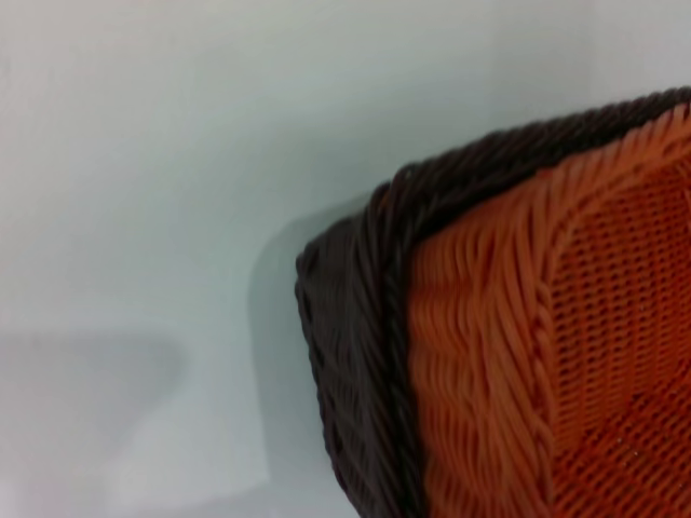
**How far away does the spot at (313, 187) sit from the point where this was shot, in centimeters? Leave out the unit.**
29.3

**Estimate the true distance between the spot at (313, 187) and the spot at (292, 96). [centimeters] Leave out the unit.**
4.0

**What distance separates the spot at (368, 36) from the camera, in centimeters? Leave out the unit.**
29.4

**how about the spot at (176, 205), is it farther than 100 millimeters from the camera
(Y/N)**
Y

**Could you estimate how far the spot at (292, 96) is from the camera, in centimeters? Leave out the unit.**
27.9

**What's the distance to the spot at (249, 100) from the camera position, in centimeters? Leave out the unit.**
26.9

